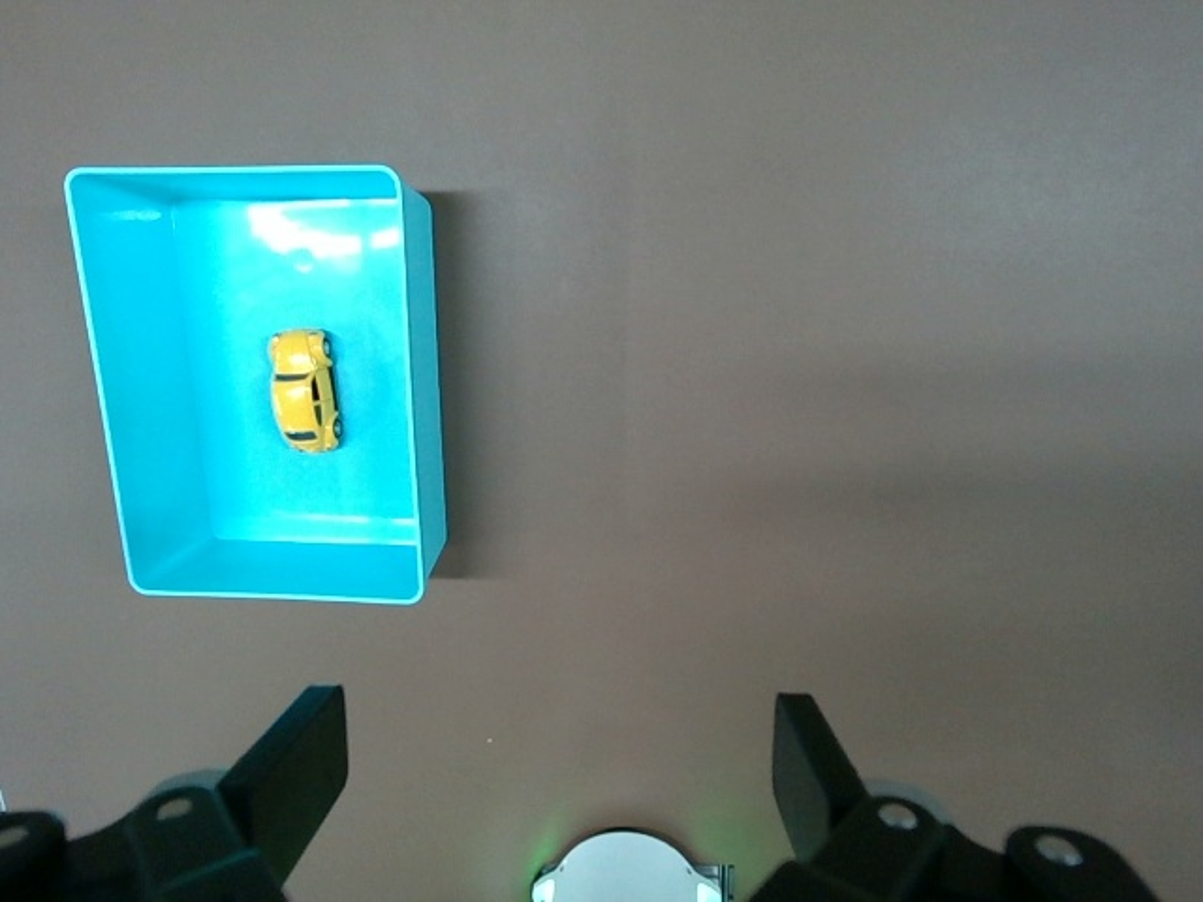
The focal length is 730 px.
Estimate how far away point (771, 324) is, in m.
0.59
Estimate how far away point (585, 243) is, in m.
0.59
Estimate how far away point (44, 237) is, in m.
0.61
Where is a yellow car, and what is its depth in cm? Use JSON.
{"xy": [303, 376], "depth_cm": 60.0}
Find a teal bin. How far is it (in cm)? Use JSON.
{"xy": [202, 262], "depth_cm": 61.3}
